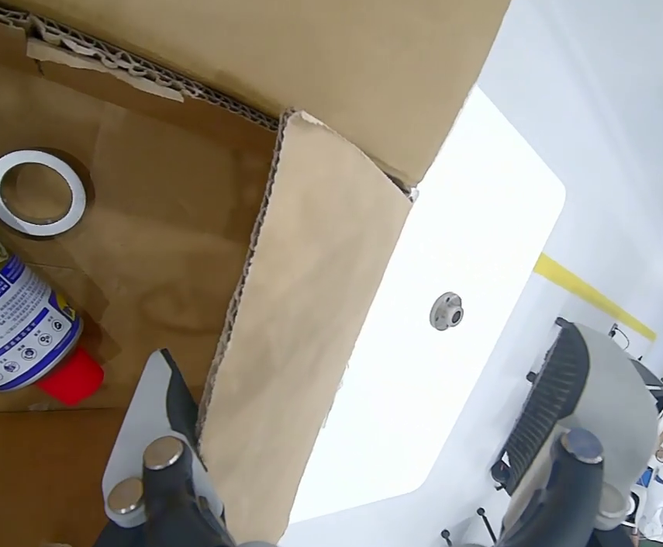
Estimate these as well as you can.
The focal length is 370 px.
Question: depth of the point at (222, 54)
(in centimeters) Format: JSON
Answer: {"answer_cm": 12.9}

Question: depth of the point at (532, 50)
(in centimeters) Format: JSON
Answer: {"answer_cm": 127.2}

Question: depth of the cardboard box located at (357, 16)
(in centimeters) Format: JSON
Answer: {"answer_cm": 13.9}

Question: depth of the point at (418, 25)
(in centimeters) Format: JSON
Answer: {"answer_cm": 15.0}

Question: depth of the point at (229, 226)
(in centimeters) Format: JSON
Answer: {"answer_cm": 31.3}

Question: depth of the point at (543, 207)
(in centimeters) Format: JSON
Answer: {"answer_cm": 54.9}

